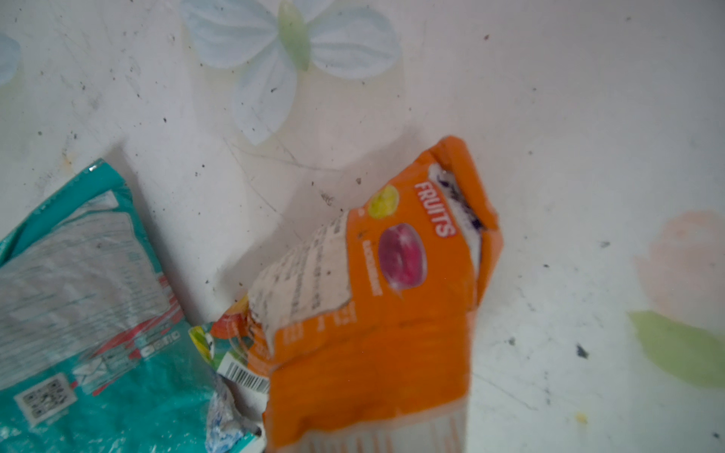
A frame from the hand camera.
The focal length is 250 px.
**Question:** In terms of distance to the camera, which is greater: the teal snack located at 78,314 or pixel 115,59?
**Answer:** Pixel 115,59

